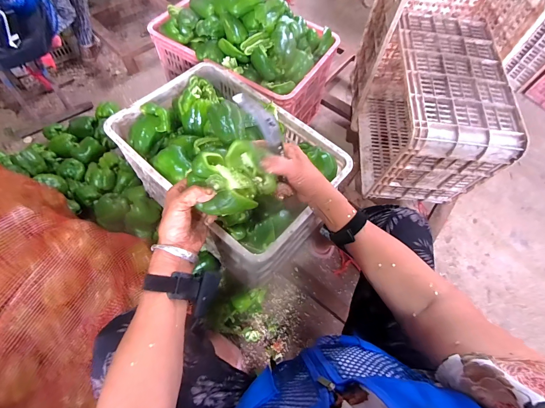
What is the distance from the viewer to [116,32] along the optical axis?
1558 millimetres

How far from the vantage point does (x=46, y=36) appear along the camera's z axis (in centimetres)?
90.1

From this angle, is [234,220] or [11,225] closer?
[234,220]

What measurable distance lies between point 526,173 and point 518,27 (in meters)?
0.573

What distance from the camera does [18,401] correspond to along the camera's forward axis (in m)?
0.624

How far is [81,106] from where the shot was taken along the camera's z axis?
127.8cm

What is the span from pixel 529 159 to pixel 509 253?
0.395 meters

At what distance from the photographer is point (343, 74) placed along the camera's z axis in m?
1.338

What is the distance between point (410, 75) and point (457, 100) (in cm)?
13.3

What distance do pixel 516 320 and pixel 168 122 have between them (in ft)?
3.846

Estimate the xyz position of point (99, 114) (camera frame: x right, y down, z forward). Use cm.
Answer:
(-71.0, -37.0, 117.5)

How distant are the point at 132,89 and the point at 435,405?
1.538 meters

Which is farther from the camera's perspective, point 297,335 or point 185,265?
point 297,335

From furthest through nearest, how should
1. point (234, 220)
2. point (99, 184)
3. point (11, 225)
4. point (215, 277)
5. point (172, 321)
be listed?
1. point (99, 184)
2. point (11, 225)
3. point (234, 220)
4. point (215, 277)
5. point (172, 321)

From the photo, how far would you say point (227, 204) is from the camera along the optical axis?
0.397m

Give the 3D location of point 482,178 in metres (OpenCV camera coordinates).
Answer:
(0.575, -0.071, 0.783)

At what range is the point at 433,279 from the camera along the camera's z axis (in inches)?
16.22

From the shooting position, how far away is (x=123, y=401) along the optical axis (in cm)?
31.1

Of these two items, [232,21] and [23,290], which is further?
[232,21]

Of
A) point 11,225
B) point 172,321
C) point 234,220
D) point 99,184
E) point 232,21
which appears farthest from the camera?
point 99,184

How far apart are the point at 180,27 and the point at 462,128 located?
2.692ft

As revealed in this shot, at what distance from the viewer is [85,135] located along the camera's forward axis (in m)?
1.140

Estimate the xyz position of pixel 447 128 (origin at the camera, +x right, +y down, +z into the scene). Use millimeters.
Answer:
(427, -185, 696)
